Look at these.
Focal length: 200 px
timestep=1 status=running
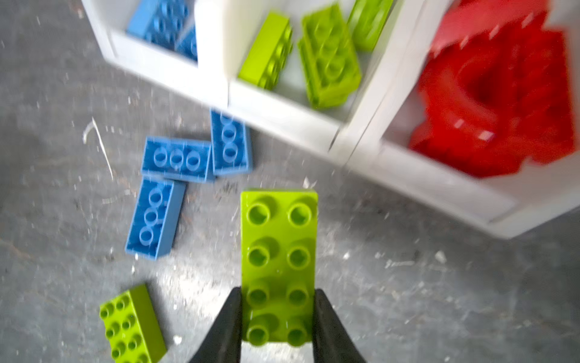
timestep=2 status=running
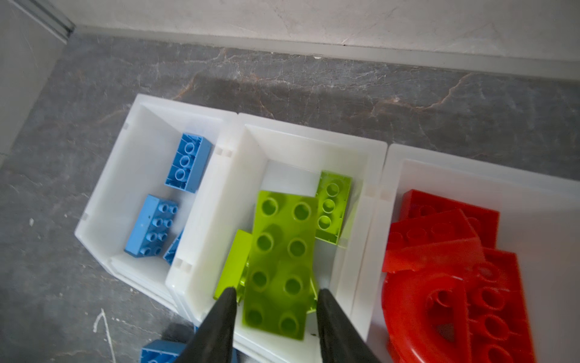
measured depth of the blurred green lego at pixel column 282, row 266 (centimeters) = 9.3
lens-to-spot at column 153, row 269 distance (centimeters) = 21.2
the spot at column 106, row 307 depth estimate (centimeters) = 25.4
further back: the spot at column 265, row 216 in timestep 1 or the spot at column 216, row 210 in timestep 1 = spot at column 216, row 210 in timestep 1
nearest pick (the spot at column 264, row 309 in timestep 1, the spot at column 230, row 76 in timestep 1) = spot at column 264, row 309 in timestep 1
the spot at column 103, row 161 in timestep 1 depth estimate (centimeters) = 21.7
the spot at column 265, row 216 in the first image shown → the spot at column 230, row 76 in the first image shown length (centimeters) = 12.0
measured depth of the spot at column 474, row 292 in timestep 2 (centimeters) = 14.0
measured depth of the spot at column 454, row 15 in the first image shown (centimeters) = 14.0
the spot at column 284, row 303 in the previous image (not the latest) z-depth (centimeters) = 8.7
